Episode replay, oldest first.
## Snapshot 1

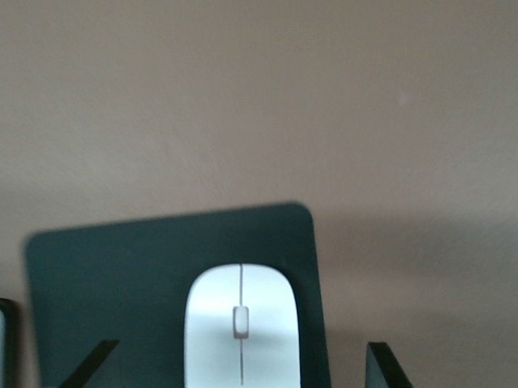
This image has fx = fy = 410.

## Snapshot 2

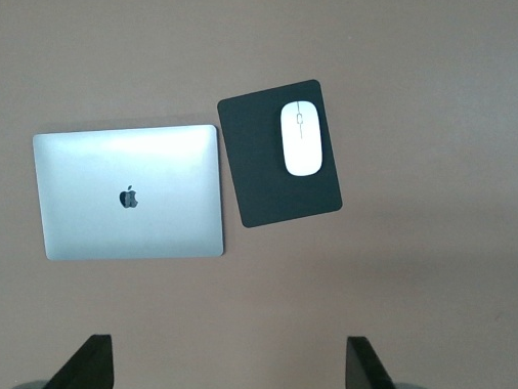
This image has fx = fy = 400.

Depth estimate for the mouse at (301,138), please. 603 millimetres
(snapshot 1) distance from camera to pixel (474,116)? 221 millimetres
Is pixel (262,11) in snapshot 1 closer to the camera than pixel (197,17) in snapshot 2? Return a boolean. True
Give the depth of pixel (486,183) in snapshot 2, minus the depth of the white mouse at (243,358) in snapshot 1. 431 millimetres
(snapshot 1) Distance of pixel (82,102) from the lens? 231 millimetres
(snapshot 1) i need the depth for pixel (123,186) 228 millimetres
